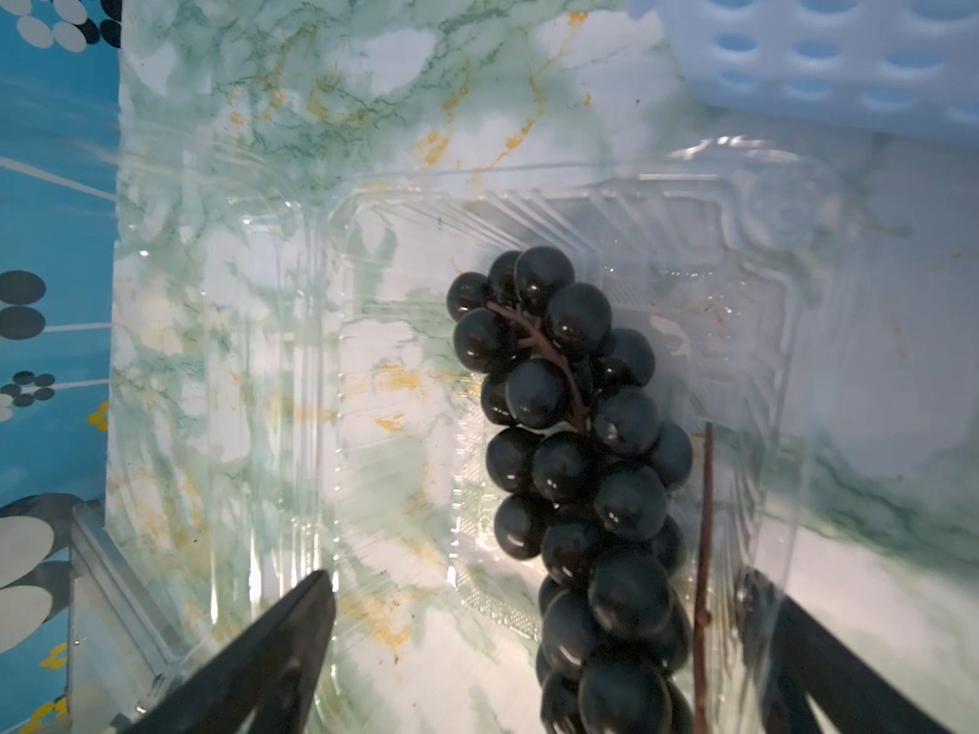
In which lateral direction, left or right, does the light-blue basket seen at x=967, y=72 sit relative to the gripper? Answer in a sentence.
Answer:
With the gripper as reference, the light-blue basket seen at x=967, y=72 sits to the right.
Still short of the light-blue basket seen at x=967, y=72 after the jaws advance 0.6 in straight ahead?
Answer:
yes
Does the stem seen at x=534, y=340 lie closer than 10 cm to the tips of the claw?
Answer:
yes
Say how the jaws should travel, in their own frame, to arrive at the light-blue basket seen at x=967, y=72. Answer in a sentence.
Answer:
Using the gripper's own axes, the move from the fingertips to the light-blue basket seen at x=967, y=72 is 3.1 in to the right, 3.9 in up and 1.0 in forward.
